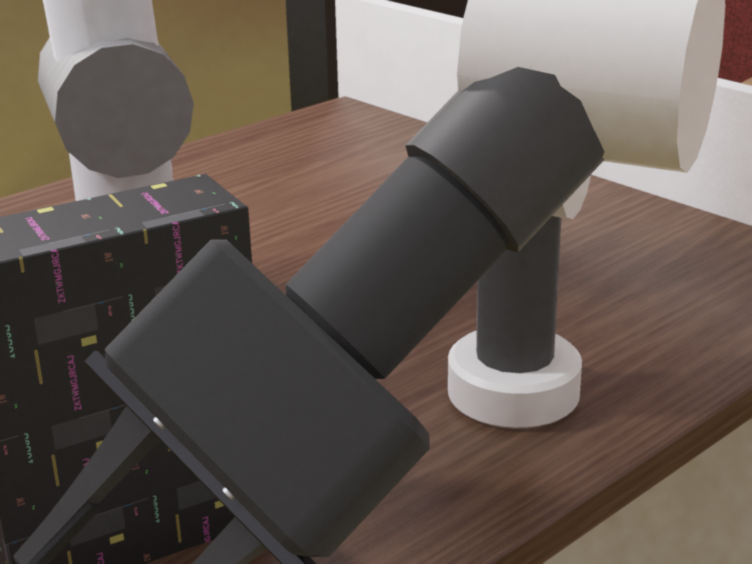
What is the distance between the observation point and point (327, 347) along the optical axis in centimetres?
40.2

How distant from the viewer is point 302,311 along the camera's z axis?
41.3 cm

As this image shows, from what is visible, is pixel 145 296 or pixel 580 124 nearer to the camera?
pixel 580 124

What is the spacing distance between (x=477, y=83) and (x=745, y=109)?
2.465 ft

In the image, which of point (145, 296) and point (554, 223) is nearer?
point (145, 296)

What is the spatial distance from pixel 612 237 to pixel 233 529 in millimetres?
771

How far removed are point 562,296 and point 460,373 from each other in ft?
0.672

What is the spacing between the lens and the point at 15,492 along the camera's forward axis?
0.657 metres

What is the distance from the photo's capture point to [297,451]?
0.394 metres

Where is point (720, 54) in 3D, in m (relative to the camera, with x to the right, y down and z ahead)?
(0.128, -0.084, 0.454)

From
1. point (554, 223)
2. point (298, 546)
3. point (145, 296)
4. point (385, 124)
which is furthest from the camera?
point (385, 124)

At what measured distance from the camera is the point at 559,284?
103.9 cm

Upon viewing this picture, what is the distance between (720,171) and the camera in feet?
3.768

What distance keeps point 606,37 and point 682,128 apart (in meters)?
0.040

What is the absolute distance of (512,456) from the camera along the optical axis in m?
0.812

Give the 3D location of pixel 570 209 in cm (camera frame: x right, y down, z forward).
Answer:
(12.5, -4.6, 78.4)

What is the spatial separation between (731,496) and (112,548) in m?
0.767

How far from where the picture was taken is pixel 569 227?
1.146 metres

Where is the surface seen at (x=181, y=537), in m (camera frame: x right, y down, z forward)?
(-0.115, 0.152, 0.725)

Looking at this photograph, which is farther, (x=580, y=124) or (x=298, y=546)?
(x=580, y=124)

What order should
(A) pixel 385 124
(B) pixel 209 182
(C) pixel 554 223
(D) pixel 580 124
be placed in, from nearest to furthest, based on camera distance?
1. (D) pixel 580 124
2. (B) pixel 209 182
3. (C) pixel 554 223
4. (A) pixel 385 124

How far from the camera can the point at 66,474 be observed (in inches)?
26.34

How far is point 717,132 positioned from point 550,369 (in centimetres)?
40.5
